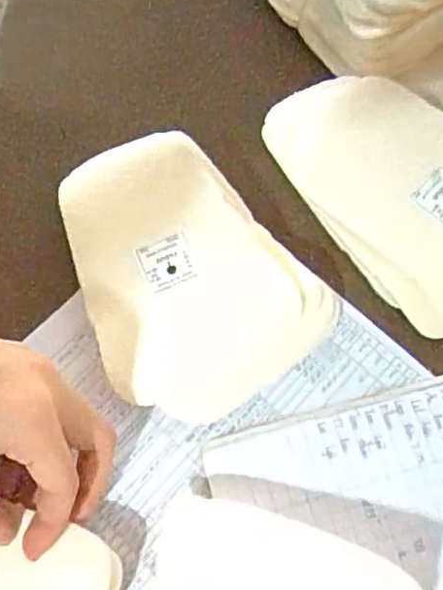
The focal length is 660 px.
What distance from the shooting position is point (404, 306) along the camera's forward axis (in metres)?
0.352

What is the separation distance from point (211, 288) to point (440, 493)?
14.4cm

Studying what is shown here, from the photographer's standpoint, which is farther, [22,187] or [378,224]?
[22,187]

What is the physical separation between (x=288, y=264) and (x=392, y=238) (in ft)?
0.188

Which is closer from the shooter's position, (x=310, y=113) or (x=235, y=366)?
(x=235, y=366)

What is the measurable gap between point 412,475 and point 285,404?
0.067 m

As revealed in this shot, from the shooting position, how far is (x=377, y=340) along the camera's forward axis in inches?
13.95

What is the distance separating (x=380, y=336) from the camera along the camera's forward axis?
35.5 centimetres

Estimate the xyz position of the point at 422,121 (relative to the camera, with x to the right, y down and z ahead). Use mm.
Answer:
(111, -96, 362)

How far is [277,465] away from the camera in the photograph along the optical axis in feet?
1.086

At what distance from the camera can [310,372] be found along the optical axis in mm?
348

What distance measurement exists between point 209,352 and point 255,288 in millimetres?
40

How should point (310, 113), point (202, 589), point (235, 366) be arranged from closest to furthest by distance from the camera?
point (202, 589), point (235, 366), point (310, 113)

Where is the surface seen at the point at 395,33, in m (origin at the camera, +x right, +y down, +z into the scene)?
(0.093, -0.140, 0.344)

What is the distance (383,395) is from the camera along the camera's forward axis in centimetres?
34.3

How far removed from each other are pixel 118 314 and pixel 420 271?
0.514 feet

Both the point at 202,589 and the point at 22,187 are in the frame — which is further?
the point at 22,187

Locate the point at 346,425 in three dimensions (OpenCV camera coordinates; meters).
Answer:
(0.061, 0.063, 0.336)

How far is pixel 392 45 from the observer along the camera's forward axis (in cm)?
35.6

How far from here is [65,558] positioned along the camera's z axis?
0.995 feet

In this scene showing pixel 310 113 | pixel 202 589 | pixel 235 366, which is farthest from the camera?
pixel 310 113

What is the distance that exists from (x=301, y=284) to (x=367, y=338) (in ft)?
0.150

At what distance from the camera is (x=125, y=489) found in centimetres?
32.6
